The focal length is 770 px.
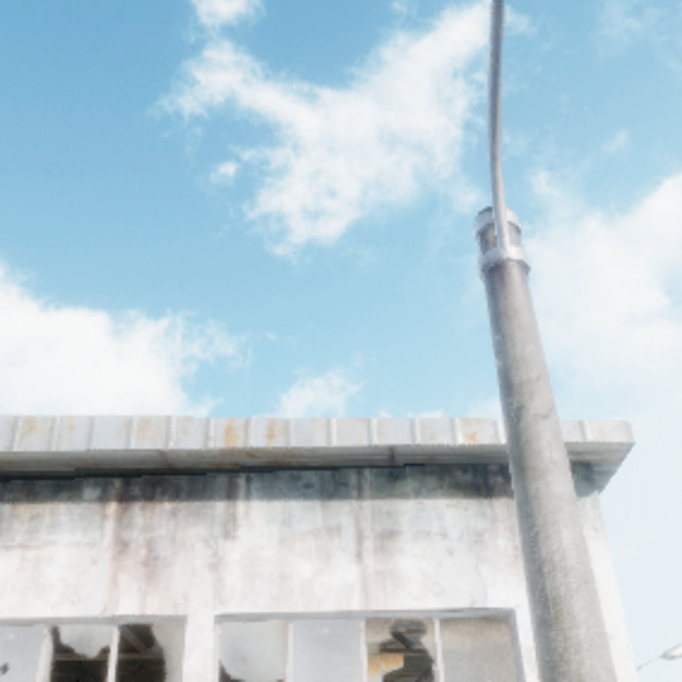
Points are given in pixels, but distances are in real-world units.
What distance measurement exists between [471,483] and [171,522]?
4.09 metres

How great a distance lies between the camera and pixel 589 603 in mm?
3481

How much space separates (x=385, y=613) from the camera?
32.0 ft

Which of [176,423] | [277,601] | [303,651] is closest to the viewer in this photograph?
[277,601]

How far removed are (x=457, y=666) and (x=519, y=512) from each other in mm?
23269

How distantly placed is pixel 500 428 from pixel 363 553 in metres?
2.41

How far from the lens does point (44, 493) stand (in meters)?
10.6

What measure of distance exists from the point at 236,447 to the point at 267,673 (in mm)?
19836

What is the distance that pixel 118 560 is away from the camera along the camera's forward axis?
10.0m

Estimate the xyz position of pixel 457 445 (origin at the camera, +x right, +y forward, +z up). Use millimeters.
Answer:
(1495, 10125, -1404)

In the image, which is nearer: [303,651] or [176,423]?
[176,423]

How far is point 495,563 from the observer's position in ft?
32.5

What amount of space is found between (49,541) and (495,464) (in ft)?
20.2

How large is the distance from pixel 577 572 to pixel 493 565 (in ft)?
21.8

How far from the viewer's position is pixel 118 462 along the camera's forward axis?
34.7 feet

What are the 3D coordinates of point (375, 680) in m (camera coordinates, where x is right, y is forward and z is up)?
(0.57, 13.17, -5.86)

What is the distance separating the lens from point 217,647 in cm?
959

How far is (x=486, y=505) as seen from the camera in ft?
33.8

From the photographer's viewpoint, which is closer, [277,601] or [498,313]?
[498,313]

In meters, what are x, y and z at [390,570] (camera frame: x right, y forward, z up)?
(0.61, 9.88, -2.98)

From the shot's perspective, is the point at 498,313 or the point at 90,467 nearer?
the point at 498,313

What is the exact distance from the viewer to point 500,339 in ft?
14.0

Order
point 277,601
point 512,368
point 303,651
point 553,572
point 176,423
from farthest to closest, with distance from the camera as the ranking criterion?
1. point 303,651
2. point 176,423
3. point 277,601
4. point 512,368
5. point 553,572
